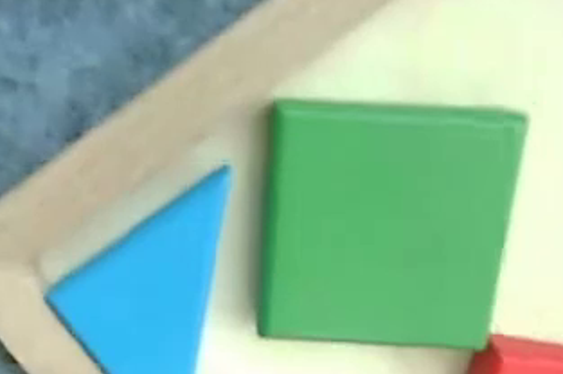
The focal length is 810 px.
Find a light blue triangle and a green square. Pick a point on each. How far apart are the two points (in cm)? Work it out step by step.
Light blue triangle: at (132, 304), depth: about 12.9 cm
Green square: at (387, 196), depth: about 11.7 cm
Offset across the image: about 4.1 cm
Depth offset = 12.9 - 11.7 = 1.2 cm
Distance = sqrt(offset across the image^2 + depth offset^2) = sqrt(4.1^2 + 1.2^2) = 4.3 cm
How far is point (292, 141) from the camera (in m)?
0.115
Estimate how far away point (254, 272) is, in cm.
12.9
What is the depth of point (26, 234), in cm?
12.2
